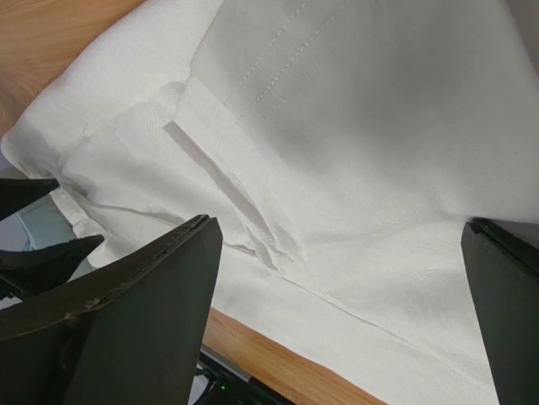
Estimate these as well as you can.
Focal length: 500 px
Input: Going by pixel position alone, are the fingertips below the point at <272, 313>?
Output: no
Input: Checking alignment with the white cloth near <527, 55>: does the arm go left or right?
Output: right
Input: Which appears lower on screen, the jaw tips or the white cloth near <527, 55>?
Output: the jaw tips
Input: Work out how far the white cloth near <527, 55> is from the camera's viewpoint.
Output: about 10.2 cm
